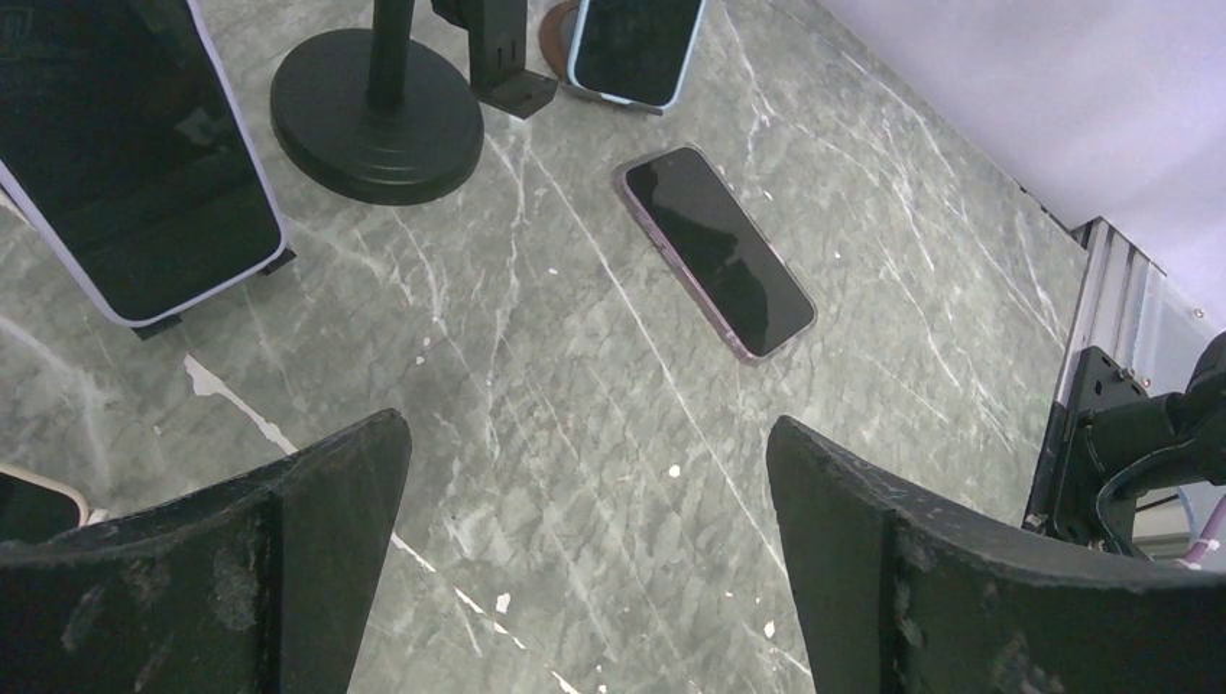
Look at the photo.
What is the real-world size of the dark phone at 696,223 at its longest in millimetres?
146 mm.
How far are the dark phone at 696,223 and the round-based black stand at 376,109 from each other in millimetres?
199 mm.
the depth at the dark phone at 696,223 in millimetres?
400 mm.
